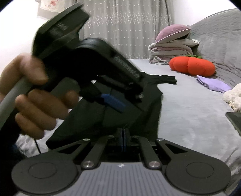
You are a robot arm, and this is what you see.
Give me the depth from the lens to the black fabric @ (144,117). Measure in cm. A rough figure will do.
26
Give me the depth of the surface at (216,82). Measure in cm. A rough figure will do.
47
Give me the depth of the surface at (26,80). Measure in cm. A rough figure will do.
9
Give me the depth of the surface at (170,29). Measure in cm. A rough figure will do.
88
